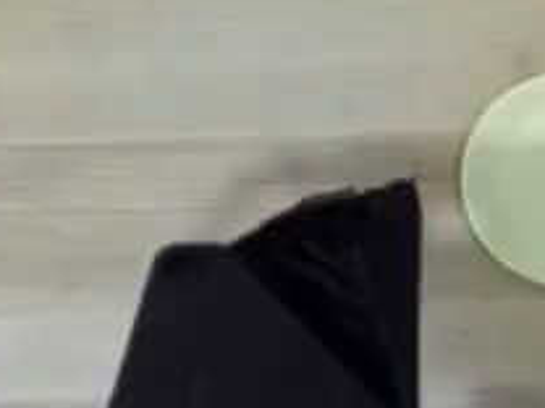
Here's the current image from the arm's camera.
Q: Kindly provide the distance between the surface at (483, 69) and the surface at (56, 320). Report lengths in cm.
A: 26.7 cm
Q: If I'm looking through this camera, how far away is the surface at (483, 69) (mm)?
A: 506 mm
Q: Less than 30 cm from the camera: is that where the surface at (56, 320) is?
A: no
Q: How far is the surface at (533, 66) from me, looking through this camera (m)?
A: 0.501 m
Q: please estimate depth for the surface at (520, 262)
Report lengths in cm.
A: 49.9 cm
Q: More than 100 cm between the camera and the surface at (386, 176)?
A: no
